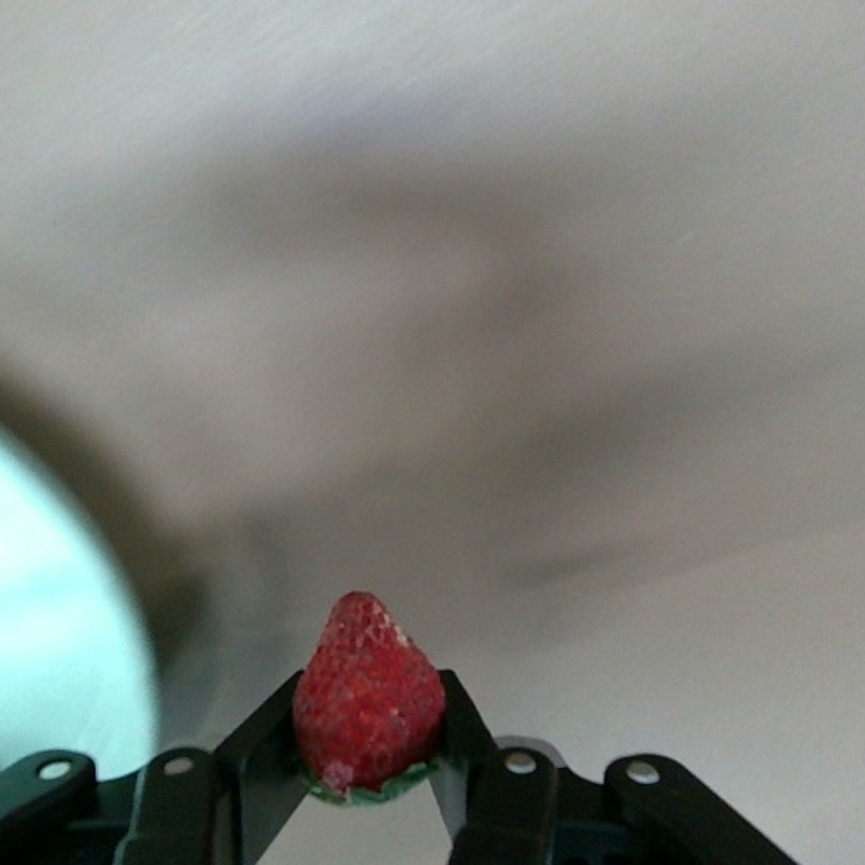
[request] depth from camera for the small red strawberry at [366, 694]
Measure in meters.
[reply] 0.121
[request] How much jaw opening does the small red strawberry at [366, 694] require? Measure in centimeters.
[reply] 2.7
